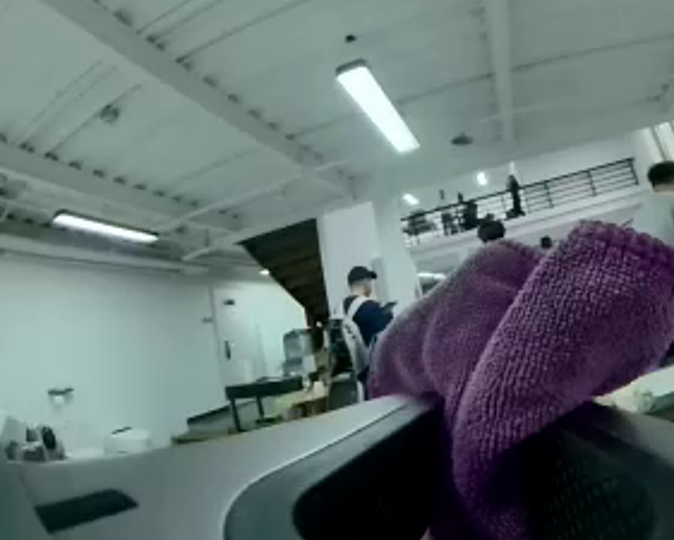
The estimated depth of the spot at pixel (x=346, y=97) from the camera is 8.6 feet.
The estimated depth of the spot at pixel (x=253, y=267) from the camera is 19.2 feet.
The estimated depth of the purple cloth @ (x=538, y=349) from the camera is 0.2 feet.
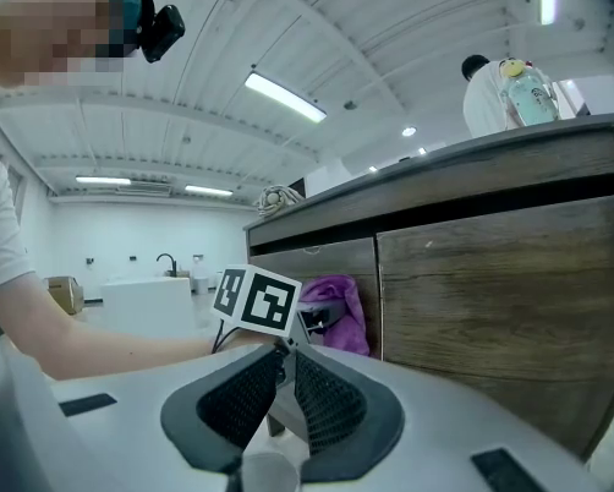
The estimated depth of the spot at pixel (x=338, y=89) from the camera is 7.0 feet.
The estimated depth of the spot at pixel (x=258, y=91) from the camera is 5.6 feet.
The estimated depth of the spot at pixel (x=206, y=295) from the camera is 13.8 feet.
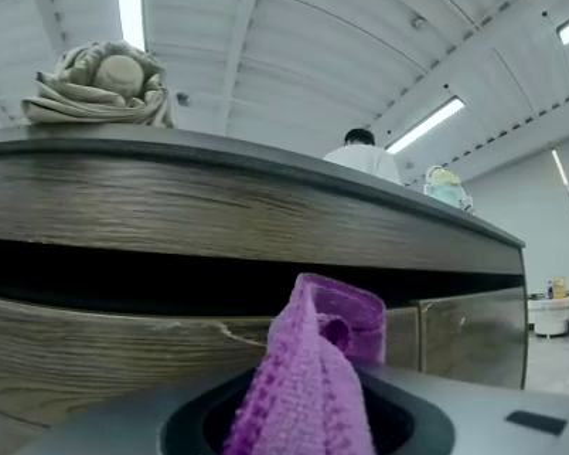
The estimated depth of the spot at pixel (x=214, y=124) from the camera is 9.1 feet.
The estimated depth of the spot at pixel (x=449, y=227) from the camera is 0.6 feet.
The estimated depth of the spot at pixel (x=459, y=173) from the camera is 10.4 feet.
